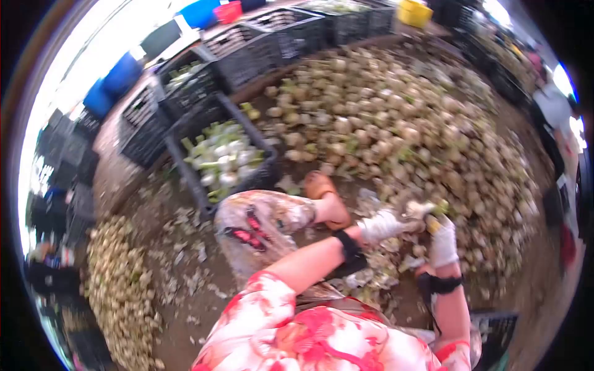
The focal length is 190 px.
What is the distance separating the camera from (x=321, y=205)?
572mm

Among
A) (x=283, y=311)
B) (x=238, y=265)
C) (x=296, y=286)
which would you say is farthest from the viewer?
(x=238, y=265)

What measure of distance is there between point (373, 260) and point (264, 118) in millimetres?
824

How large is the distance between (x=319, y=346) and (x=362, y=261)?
21.8cm

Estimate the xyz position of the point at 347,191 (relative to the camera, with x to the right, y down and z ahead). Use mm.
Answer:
(190, -20, 775)

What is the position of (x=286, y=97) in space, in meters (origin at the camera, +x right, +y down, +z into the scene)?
(-0.076, -0.489, 0.852)

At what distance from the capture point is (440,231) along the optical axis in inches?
11.18

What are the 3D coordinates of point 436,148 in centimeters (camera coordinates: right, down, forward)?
(48.4, -17.2, 54.3)

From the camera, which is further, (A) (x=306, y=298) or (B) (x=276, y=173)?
(B) (x=276, y=173)

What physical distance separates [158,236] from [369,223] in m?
1.048

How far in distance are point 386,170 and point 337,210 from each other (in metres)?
0.288

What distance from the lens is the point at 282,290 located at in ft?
0.866

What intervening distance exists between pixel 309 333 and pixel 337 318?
0.053 m

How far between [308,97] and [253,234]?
755 mm

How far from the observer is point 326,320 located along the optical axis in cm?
21.2

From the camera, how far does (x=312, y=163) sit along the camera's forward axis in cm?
80.1

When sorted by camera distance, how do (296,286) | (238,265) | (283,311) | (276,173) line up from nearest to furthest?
(283,311) → (296,286) → (238,265) → (276,173)

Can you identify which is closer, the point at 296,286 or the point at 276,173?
the point at 296,286

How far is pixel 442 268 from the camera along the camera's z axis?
276 mm

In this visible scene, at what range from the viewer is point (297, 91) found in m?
0.844

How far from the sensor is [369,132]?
670mm

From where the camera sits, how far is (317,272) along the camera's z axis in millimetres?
320
